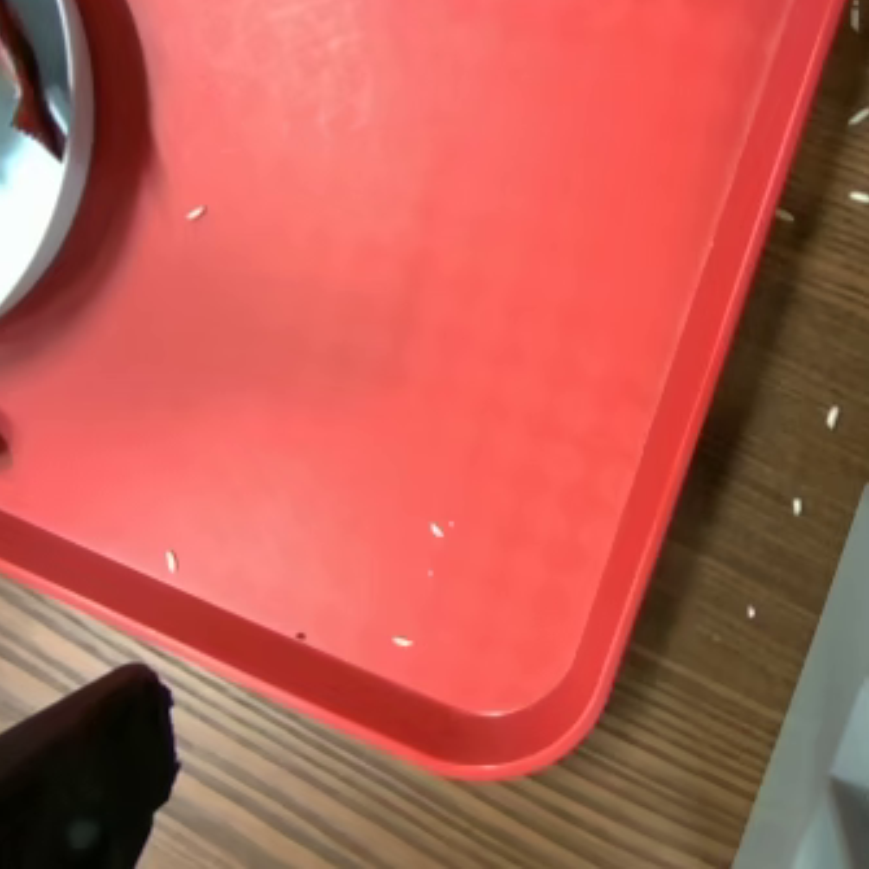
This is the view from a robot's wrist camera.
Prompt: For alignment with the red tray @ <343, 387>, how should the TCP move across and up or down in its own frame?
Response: Left: 6.0 centimeters and down: 4.0 centimeters.

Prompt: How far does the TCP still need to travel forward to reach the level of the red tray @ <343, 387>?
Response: 18.2 centimeters.

